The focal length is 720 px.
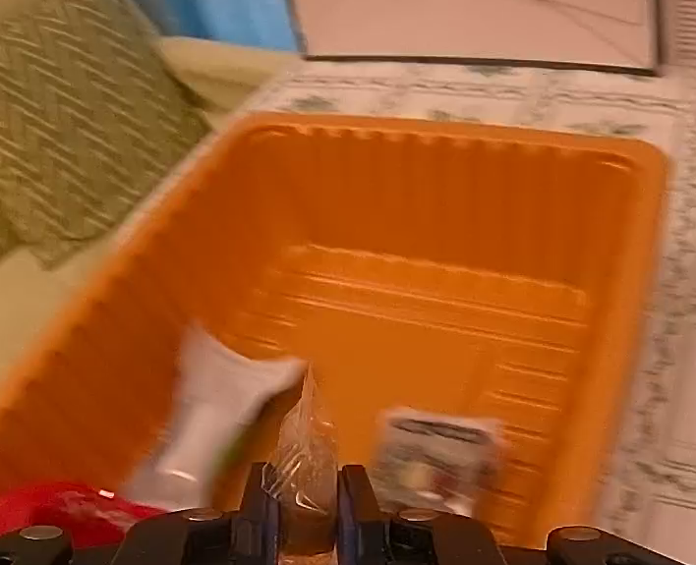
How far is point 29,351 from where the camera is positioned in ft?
0.888

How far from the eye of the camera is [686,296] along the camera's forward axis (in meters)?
0.304

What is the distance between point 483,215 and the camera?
1.083 feet

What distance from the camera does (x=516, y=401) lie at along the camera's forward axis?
286 mm

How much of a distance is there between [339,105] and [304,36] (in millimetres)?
91

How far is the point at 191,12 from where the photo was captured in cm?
127.9

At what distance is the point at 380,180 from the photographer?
1.142 ft

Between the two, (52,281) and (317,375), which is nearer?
(317,375)

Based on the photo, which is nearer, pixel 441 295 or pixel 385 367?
pixel 385 367

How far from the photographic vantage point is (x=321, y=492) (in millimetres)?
123

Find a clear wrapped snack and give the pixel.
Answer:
(303, 463)

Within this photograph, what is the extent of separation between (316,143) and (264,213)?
0.149ft

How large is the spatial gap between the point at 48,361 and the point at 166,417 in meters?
0.064

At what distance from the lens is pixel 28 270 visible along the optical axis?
104.7 centimetres

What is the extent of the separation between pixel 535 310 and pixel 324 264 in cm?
11.1

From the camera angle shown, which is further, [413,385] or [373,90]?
[373,90]

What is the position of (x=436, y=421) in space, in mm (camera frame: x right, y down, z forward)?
(32, 49, 260)

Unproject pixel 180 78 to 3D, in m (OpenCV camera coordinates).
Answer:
(-0.273, -0.339, 1.162)
